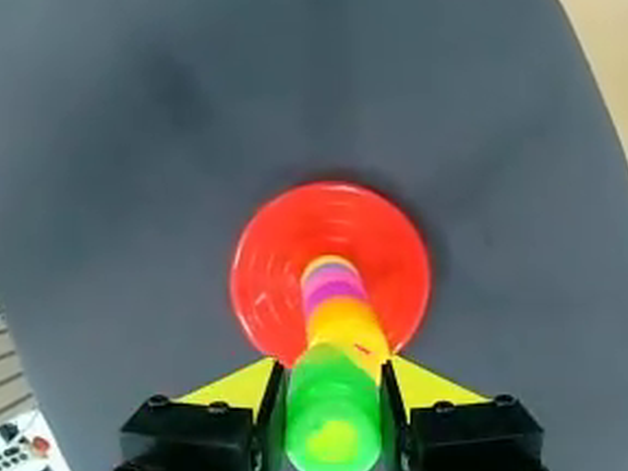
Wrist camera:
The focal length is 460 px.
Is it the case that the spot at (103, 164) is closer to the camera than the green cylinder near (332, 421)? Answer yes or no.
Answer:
No
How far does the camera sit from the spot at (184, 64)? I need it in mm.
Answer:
Maybe 407 millimetres.
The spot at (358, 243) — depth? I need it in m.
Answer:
I'd estimate 0.384 metres.
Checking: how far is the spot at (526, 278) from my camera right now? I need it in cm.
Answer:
It's roughly 40.7 centimetres from the lens.
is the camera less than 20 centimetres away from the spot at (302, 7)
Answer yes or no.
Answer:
No
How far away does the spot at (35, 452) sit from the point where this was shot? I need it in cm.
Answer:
Somewhere near 51.2 centimetres.
